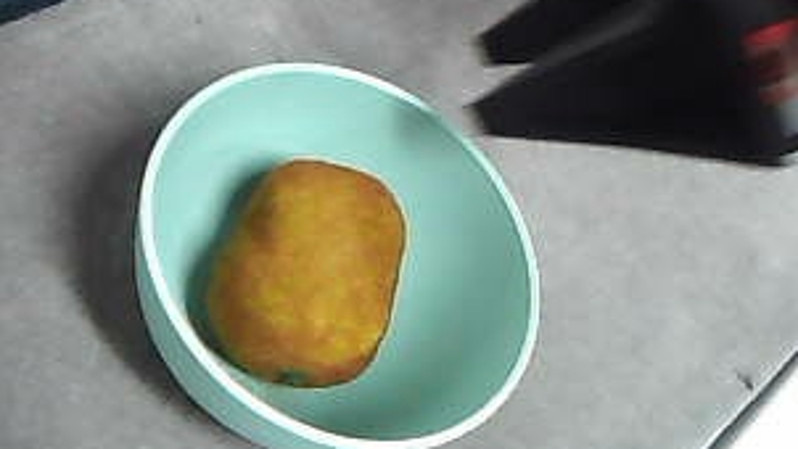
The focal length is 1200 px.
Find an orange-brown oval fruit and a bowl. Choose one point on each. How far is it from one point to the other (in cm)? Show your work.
Orange-brown oval fruit: pixel (310, 257), depth: about 33.6 cm
Bowl: pixel (450, 357), depth: about 35.8 cm
Difference in the image plane: about 5.0 cm
Depth difference = 35.8 - 33.6 = 2.2 cm
Total distance = sqrt(difference in the image plane^2 + depth difference^2) = sqrt(5.0^2 + 2.2^2) = 5.5 cm
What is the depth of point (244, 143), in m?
0.370
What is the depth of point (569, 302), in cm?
43.4
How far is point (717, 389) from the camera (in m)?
0.447
